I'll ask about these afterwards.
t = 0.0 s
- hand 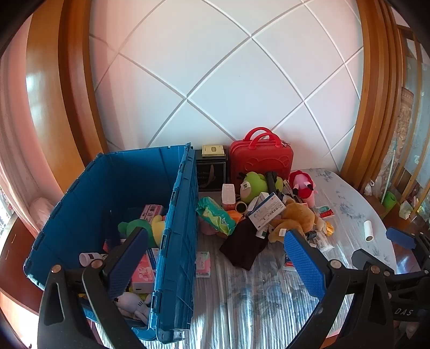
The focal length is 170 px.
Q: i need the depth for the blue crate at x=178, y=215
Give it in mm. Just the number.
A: 327
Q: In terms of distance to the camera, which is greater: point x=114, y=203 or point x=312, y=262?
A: point x=114, y=203
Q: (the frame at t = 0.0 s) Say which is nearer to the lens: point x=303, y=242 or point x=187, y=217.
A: point x=303, y=242
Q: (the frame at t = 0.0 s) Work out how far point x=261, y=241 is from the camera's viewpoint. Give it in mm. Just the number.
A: 541
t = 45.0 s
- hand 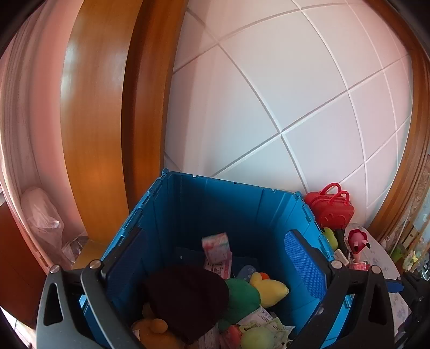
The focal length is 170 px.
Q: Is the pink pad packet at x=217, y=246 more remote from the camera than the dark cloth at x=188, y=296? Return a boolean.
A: True
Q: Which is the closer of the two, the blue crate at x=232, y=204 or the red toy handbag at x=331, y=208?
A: blue crate
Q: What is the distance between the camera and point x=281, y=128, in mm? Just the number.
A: 593
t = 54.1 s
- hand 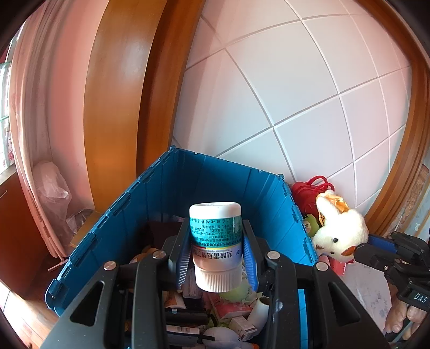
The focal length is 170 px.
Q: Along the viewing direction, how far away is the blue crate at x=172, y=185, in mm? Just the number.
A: 567
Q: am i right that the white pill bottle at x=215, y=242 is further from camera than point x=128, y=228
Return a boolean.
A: False
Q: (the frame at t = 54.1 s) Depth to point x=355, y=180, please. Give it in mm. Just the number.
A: 806
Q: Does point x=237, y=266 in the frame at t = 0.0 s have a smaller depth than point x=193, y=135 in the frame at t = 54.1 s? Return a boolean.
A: True
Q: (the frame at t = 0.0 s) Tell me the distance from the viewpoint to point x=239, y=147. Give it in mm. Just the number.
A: 709
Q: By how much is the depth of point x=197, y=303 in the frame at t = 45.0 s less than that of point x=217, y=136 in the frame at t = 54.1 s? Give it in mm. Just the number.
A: 511
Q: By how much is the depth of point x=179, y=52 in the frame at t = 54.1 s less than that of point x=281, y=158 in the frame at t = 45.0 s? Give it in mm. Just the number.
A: 175
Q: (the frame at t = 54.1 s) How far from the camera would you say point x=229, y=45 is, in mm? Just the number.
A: 542
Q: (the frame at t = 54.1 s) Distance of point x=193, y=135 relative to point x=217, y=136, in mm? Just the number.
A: 105
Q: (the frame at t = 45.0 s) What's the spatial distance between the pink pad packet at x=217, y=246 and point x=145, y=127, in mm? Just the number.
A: 429
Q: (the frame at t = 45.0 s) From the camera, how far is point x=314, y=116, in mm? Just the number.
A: 566
